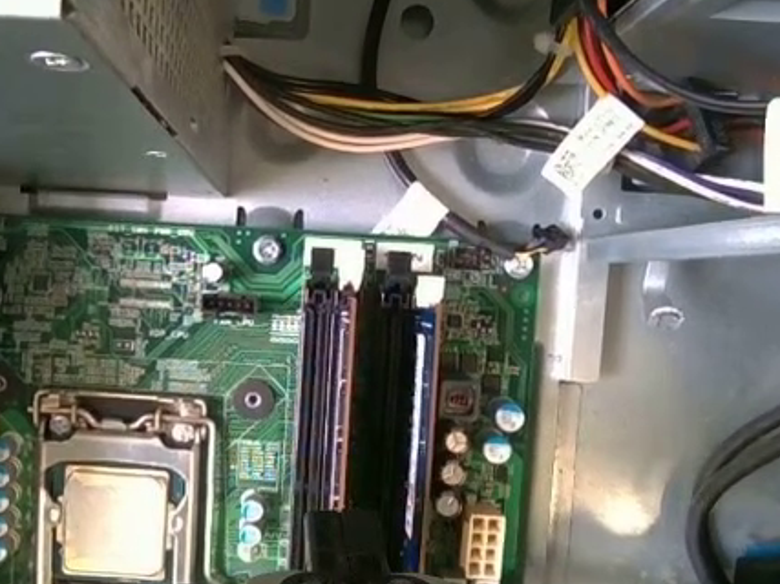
(1) To move the silver processor chip at x=114, y=508 onto the spot where the motherboard at x=4, y=426 is, which way and how far in camera left/right, up/down and forward/back? (in meters) Positive means right and up and forward. Format: JSON
Solution: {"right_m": -0.033, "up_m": 0.023, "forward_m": 0.003}
(2) Does the silver processor chip at x=114, y=508 measure more than 0.06 m in width? Format: JSON
Solution: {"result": false}
